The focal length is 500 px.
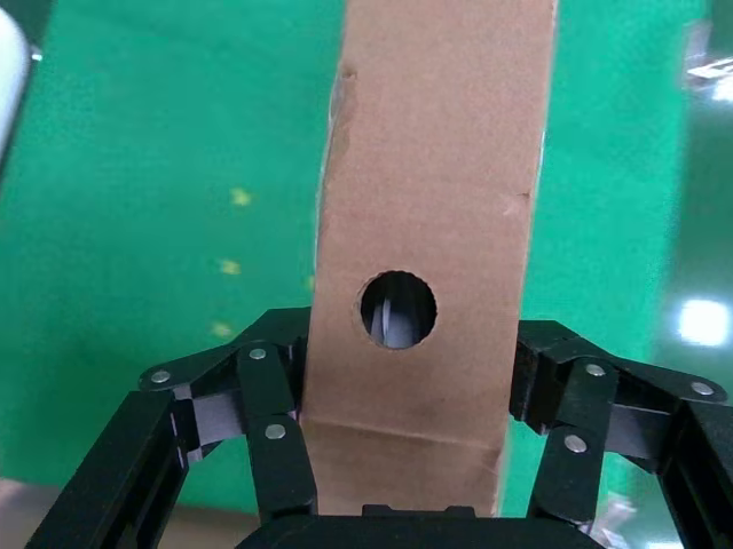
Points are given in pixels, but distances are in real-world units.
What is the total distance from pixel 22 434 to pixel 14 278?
125mm

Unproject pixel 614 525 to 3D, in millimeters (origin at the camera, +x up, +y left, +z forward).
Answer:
(-243, -239, 476)

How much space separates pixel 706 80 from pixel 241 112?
477 millimetres

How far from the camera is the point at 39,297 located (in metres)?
0.401

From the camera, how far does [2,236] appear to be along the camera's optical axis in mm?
403

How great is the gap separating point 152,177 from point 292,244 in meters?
0.131

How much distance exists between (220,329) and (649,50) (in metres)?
0.498

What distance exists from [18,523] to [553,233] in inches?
20.22

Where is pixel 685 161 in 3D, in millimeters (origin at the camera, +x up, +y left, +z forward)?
(116, -328, 513)

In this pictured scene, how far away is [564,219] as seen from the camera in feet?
1.558

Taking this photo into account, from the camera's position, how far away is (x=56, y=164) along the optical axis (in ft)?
1.357

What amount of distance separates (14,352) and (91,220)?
12.2cm

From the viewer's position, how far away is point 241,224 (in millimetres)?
429

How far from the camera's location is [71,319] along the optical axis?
0.403m

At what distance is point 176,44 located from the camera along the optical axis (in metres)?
0.433

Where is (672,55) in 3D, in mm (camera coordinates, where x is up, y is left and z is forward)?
(222, -311, 506)

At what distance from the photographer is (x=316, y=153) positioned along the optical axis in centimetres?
44.1

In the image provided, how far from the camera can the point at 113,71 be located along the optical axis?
16.74 inches
